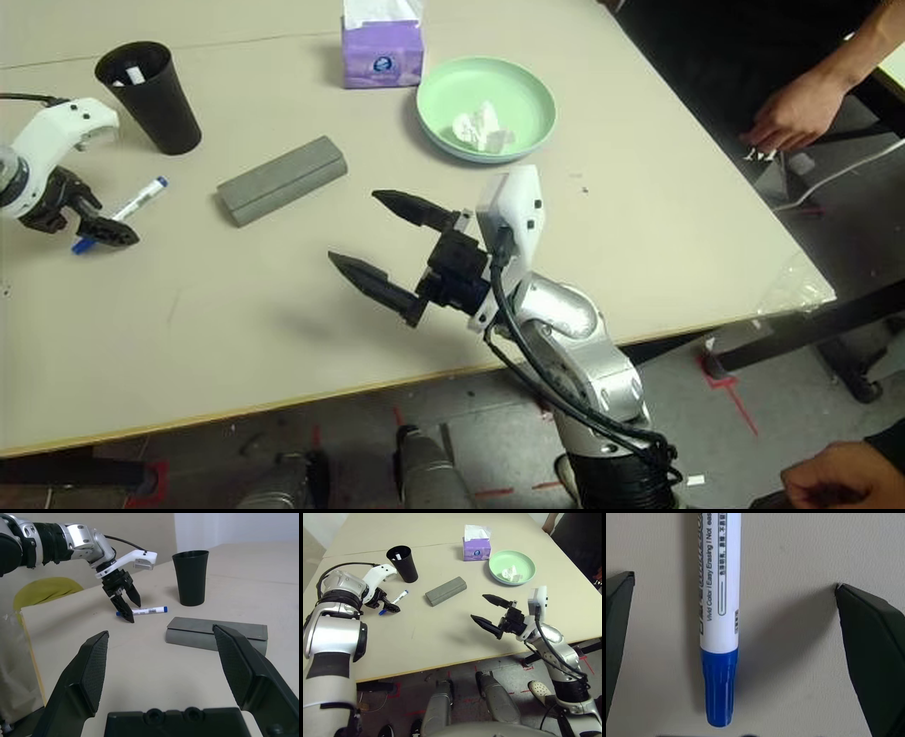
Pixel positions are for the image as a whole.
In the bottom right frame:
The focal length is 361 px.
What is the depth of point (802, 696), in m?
0.151
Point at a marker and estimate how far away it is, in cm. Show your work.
Position in the image: (719, 534)
Edges: (699, 539), (740, 539)
Size in pixels = 740 - 699 = 41 px
Physical size: about 1.4 cm
Distance from the camera = focal length * physical size / size in pixels = 361 * 1.4 / 41 = 12.3 cm
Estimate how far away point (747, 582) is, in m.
0.138
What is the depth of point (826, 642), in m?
0.143
